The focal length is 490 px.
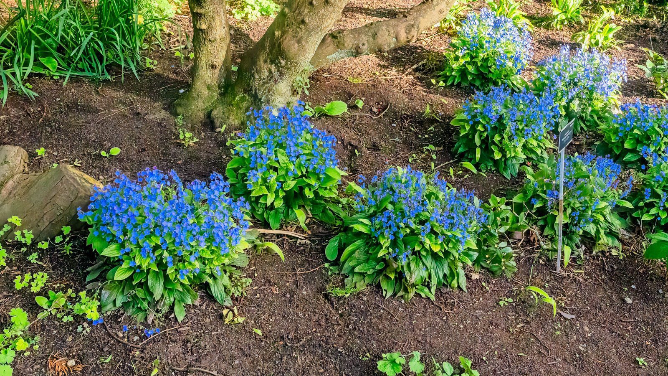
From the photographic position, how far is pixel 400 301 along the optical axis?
2.90m

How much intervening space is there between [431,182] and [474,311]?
33.6 inches

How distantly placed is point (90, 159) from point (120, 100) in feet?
2.21

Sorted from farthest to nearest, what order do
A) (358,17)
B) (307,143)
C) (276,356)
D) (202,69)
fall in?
(358,17), (202,69), (307,143), (276,356)

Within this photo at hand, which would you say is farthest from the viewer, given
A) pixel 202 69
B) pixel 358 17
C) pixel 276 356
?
pixel 358 17

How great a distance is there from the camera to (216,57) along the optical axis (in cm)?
369

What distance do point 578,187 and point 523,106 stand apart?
79 cm

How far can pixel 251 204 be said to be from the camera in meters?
3.16

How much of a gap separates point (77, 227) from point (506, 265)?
265cm

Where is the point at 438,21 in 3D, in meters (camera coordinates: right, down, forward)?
(0.99, -1.56, 4.66)

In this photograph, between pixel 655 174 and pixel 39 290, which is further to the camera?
pixel 655 174

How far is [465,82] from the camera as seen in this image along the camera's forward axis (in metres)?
4.77

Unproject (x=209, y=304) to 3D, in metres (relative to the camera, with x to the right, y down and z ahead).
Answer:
(-0.69, 0.64, 2.73)

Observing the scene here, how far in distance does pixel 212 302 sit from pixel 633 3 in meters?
6.91

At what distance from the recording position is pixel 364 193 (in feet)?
10.1

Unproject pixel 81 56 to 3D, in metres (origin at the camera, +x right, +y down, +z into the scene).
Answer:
(-2.13, -1.11, 4.17)

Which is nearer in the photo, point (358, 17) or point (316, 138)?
point (316, 138)

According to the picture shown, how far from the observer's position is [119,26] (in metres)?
4.20

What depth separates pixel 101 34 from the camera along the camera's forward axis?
13.7 feet

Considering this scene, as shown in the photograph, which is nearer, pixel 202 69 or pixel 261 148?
pixel 261 148

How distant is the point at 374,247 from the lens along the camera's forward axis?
2.95 metres

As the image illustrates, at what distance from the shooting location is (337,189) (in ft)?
11.6

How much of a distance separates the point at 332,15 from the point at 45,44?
2.31 metres
